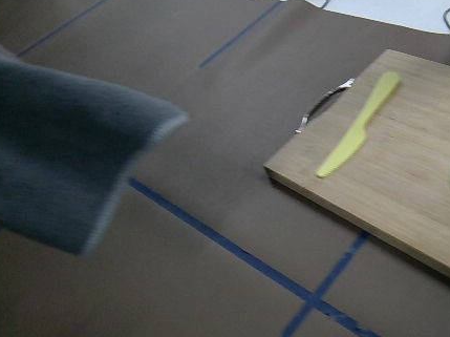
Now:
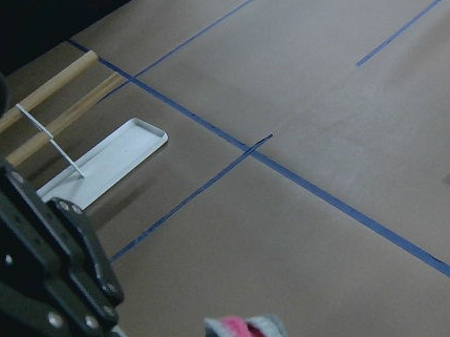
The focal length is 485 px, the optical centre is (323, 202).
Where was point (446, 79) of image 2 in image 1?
[275, 80]
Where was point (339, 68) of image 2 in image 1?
[182, 70]
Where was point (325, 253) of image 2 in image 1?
[148, 253]
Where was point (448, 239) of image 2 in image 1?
[256, 233]
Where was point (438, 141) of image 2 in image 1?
[261, 140]
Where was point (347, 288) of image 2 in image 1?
[164, 284]
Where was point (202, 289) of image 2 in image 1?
[30, 296]
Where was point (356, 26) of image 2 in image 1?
[203, 27]
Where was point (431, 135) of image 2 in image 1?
[255, 136]
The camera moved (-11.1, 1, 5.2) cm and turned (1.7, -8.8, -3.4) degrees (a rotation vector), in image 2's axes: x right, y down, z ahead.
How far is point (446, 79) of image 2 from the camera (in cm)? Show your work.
In image 1: (275, 80)
Lens distortion: small
With the camera's turn undone = (275, 80) rotated by (-1.7, 8.8, 3.4) degrees = (357, 95)
Parallax in x = 357 - 446 = -89 px
Pixels from centre = 357 - 323 = 34 px
Depth = (focal length · move right - pixels from centre · move ahead) / parallax = (485 · (-11.1) - 34 · 5.2) / (-89) = (-5383.5 - 176.8) / (-89) = -5560.3 / (-89) = 62.5 cm
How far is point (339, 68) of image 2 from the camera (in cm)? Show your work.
In image 1: (182, 70)
Lens distortion: small
With the camera's turn undone = (182, 70) rotated by (-1.7, 8.8, 3.4) degrees = (268, 83)
Parallax in x = 268 - 339 = -71 px
Pixels from centre = 268 - 323 = -55 px
Depth = (focal length · move right - pixels from centre · move ahead) / parallax = (485 · (-11.1) - (-55) · 5.2) / (-71) = (-5383.5 - (-286)) / (-71) = -5097.5 / (-71) = 71.8 cm
